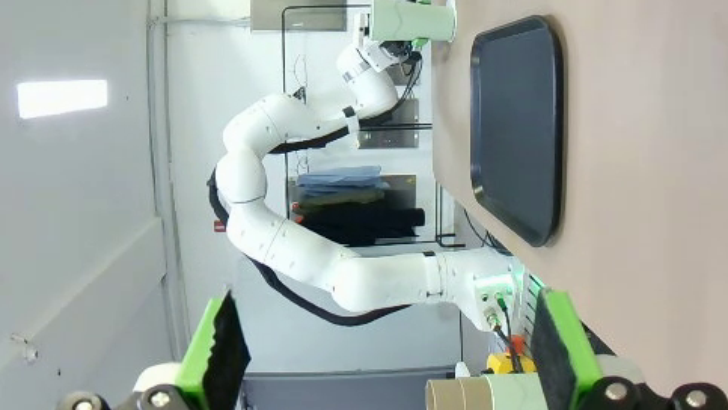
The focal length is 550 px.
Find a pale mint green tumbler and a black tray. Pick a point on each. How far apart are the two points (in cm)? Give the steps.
Pale mint green tumbler: at (395, 18), depth ≈ 101.4 cm
Black tray: at (516, 59), depth ≈ 67.1 cm
Difference in the image plane ≈ 19.8 cm
Depth difference = 101.4 − 67.1 = 34.3 cm
Straight-line distance = √(difference in the image plane² + depth difference²) = √(19.8² + 34.3²) = 39.6 cm
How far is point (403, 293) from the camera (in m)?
1.074
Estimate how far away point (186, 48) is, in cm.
428.6
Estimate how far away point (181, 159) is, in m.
4.340
